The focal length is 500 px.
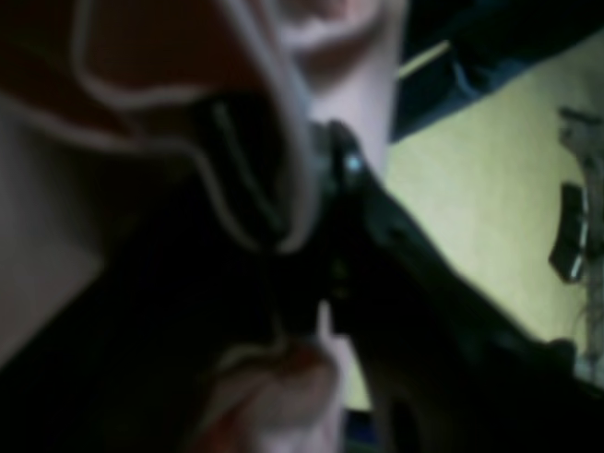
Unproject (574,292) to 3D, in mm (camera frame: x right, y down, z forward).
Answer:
(896, 213, 1677)

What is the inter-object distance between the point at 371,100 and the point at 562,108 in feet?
6.288

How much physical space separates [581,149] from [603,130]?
9.4cm

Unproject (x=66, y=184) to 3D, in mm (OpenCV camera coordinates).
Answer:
(-62, -11, 130)

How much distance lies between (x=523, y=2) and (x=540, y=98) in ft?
3.808

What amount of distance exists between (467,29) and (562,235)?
1.074 m

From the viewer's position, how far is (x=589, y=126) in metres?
1.842

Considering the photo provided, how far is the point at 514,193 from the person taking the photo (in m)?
1.597

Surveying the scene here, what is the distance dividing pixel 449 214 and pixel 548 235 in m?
0.457

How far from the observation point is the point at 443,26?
3.007 ft

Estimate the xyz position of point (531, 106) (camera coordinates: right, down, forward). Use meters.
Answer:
(0.797, -0.418, 1.737)

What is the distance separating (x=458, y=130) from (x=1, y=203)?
4.953 ft

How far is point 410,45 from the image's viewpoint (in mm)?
999

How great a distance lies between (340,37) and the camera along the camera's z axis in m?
0.218

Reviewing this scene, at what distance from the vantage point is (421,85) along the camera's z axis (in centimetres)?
97.0

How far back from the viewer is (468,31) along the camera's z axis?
0.849 m

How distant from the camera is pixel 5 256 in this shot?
0.125 m

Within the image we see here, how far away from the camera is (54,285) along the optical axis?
0.127 meters
